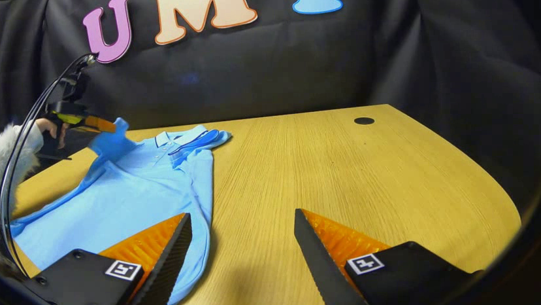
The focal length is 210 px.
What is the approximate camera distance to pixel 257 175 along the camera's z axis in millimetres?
340

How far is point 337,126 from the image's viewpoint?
49.5 centimetres

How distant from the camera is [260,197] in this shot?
284 millimetres

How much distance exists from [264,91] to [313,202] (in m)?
0.487

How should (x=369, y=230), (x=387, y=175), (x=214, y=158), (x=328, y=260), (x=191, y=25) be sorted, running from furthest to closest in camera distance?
(x=191, y=25)
(x=214, y=158)
(x=387, y=175)
(x=369, y=230)
(x=328, y=260)

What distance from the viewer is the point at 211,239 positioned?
0.708 ft

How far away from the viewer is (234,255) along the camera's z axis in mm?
191

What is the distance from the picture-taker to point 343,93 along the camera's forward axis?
62.9 centimetres

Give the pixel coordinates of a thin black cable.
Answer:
(19, 145)

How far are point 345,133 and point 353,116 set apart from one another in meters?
0.132

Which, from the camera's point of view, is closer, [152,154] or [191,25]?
[152,154]

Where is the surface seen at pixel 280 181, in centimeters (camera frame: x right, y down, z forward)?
(1.6, 5.0, 31.5)

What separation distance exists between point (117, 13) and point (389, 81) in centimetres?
104.1

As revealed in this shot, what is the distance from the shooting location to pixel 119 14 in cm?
45.2

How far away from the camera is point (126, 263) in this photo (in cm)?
6.5

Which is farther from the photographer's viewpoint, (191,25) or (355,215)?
(191,25)

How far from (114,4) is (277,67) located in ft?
2.359

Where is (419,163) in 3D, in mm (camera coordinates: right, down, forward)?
(242, 31, 276)
